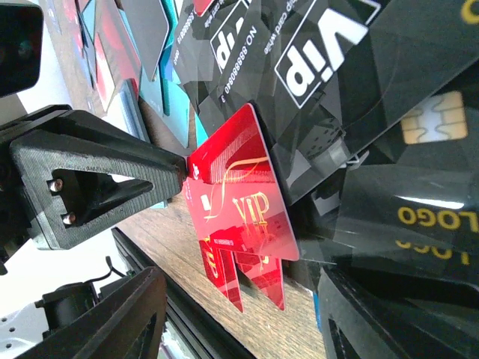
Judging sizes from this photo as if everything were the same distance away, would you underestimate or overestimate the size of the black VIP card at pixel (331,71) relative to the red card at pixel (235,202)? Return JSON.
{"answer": "overestimate"}
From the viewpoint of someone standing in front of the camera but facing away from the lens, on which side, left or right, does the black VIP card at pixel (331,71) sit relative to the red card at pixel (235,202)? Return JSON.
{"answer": "right"}
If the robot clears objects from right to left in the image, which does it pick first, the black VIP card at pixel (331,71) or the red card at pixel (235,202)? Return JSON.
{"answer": "the black VIP card"}
